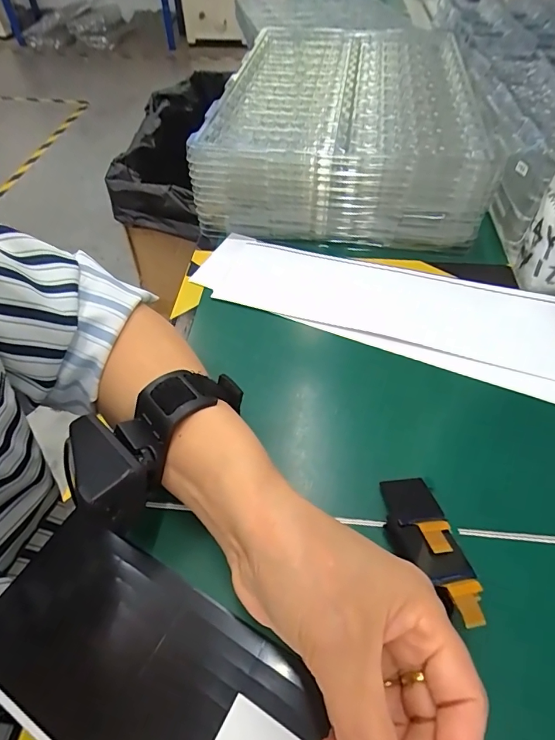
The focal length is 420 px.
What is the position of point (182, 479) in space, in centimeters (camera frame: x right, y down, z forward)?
(-5.0, 5.7, 22.1)

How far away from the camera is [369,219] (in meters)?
0.385

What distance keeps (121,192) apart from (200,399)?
25.91 inches

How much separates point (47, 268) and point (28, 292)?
0.026m

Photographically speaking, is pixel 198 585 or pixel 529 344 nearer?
pixel 198 585

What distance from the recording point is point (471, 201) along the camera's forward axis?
0.358 m

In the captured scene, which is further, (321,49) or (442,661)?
(321,49)

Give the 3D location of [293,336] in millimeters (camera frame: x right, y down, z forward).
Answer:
(14, -28, 356)

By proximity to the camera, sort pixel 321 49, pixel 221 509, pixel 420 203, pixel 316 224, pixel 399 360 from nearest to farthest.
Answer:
pixel 221 509
pixel 399 360
pixel 420 203
pixel 316 224
pixel 321 49

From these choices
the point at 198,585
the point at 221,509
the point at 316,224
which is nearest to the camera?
the point at 221,509

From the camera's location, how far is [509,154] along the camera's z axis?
0.377 m

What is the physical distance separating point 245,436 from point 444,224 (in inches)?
11.18

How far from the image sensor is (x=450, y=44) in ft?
1.806

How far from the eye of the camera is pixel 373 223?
388mm

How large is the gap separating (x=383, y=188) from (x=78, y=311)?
0.869 ft

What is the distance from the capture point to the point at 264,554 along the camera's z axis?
6.59 inches

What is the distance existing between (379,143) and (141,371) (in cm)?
29.5

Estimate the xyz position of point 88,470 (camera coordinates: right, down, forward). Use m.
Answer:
(-0.093, 0.050, 0.210)

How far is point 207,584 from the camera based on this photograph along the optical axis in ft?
0.761

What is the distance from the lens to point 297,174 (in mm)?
365

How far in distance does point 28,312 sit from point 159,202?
571mm

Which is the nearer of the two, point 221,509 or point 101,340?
point 221,509

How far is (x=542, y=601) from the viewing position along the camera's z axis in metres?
0.240
